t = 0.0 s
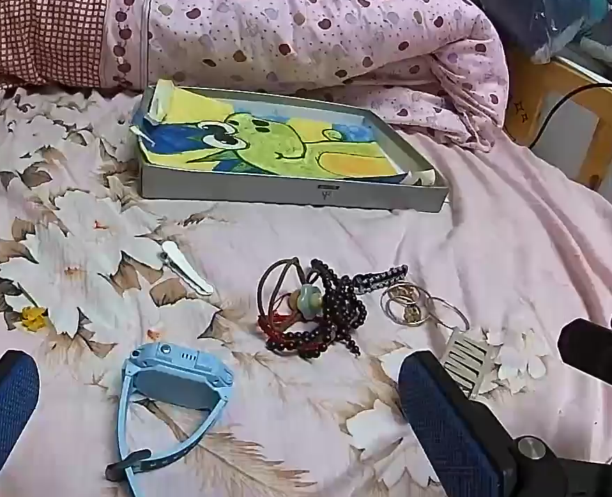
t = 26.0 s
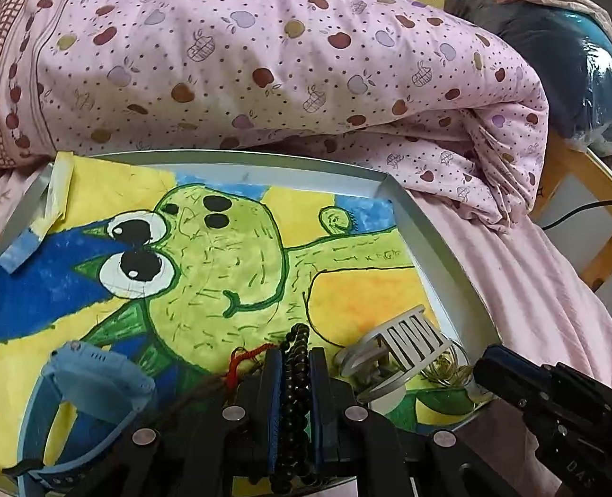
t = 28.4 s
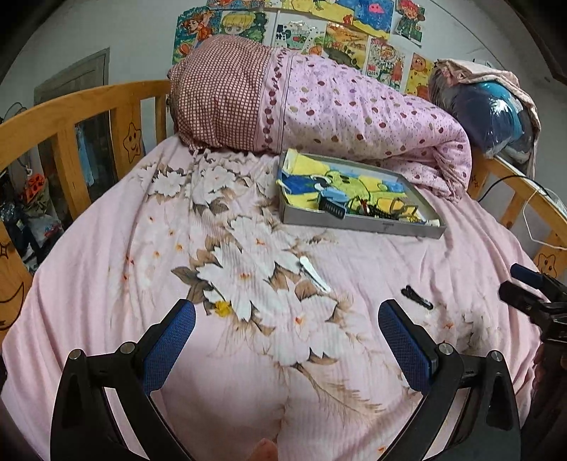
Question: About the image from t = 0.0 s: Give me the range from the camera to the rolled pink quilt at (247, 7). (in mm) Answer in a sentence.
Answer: It's roughly 520 millimeters from the lens.

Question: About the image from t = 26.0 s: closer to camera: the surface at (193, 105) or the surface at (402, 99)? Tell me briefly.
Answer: The surface at (193, 105), by the look of it.

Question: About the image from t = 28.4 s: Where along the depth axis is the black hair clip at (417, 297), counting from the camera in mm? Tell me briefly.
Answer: Roughly 258 millimeters from the viewpoint.

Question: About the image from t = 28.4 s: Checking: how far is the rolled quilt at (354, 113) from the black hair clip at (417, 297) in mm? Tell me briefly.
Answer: approx 438 millimeters

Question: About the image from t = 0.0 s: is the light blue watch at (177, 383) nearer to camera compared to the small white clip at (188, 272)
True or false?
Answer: true

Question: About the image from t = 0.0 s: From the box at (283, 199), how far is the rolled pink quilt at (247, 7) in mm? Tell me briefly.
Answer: Just about 305 millimeters.

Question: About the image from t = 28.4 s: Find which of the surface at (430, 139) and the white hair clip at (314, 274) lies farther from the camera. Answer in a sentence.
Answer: That would be the surface at (430, 139).

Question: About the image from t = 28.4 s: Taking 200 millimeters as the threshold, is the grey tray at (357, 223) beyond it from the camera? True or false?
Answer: true

